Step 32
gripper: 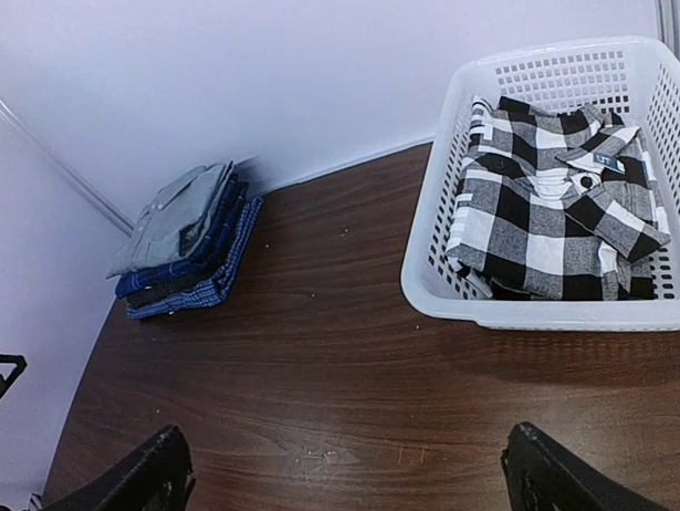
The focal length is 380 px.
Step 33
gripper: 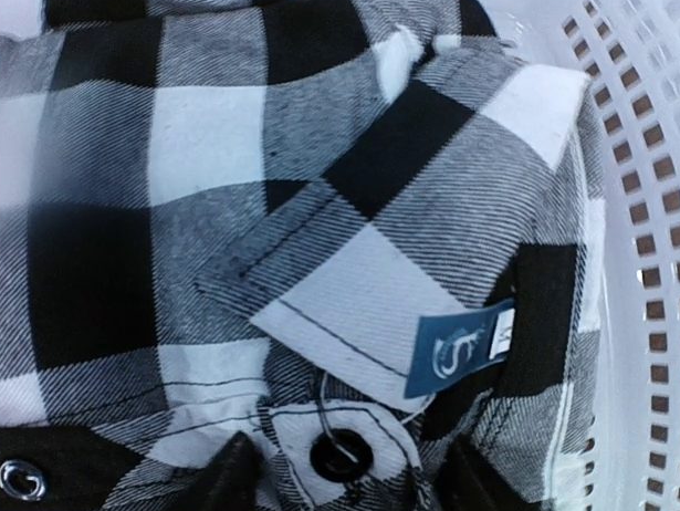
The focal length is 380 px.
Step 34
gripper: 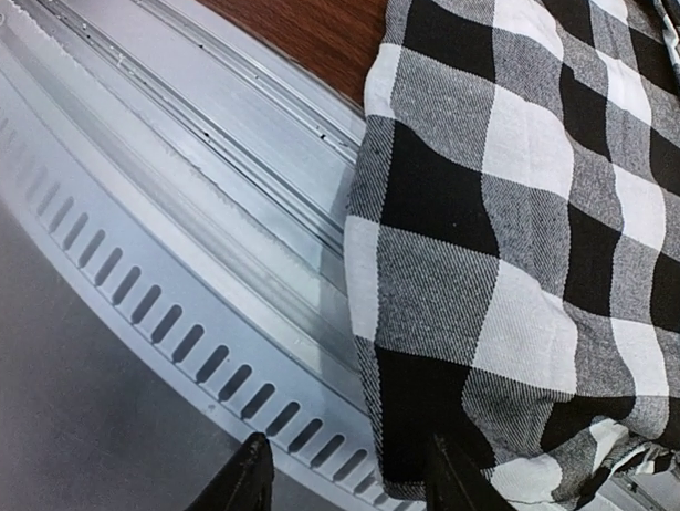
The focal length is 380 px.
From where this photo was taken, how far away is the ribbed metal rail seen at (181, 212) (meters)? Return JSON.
{"estimate_m": 0.132}

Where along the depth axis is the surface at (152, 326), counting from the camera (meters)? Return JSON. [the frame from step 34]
{"estimate_m": 0.128}

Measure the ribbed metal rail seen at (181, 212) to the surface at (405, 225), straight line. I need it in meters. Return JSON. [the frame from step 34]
{"estimate_m": 0.082}

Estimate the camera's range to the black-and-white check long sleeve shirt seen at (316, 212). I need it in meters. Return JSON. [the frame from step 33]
{"estimate_m": 0.087}

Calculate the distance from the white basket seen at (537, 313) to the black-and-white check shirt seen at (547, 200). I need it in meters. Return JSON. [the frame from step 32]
{"estimate_m": 0.167}

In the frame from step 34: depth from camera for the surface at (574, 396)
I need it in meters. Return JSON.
{"estimate_m": 0.110}

